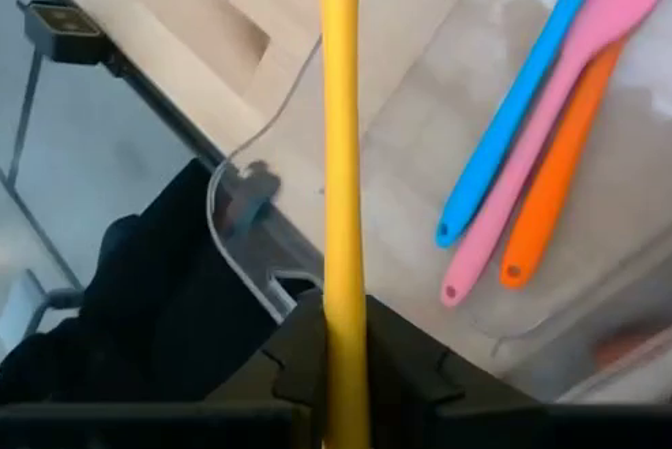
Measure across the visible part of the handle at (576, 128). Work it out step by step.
Actual size ≈ 12.2 cm
Edge pixels: (508, 287), (613, 42)
Size in pixels = √((613 − 508)² + (287 − 42)²) = 267 px
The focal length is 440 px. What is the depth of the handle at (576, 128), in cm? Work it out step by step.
Depth = focal length × actual size / size in pixels = 440 × 12.2 / 267 = 20.1 cm
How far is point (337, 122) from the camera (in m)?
0.094
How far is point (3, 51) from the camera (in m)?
2.069
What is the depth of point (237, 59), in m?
0.319
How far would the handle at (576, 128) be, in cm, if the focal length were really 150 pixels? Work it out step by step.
Depth = focal length × actual size / size in pixels = 150 × 12.2 / 267 = 6.9 cm
